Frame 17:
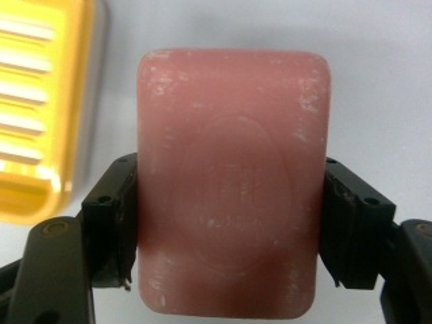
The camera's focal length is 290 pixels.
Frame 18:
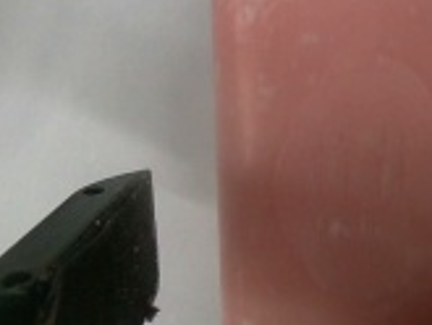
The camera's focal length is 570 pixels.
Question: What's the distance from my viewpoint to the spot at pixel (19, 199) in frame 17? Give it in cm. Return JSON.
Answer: {"estimate_cm": 15.3}

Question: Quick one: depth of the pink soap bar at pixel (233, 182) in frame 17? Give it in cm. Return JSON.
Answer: {"estimate_cm": 6.9}

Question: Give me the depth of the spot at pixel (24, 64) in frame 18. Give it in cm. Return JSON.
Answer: {"estimate_cm": 13.2}

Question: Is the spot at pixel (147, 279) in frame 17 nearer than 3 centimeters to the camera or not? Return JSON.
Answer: {"estimate": false}

